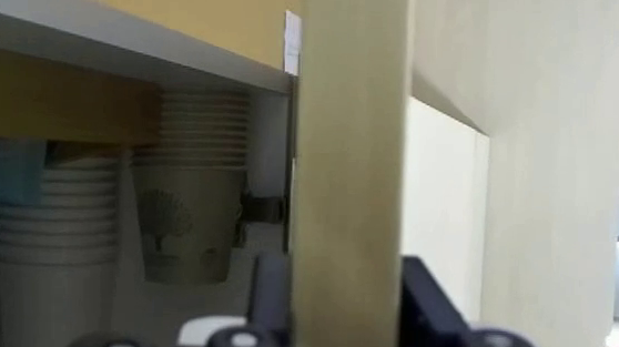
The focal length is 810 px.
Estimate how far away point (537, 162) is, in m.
2.077
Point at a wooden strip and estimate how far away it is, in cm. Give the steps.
Location: (357, 41)
Edges: (298, 141), (404, 146)
Span in pixels = √((404 − 298)² + (146 − 141)²) = 106 px
Physical span ≈ 1.9 cm
Depth = focal length × physical span / span in pixels = 810 × 1.9 / 106 = 14.5 cm
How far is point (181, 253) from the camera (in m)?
0.476
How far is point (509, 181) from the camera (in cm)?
210.4
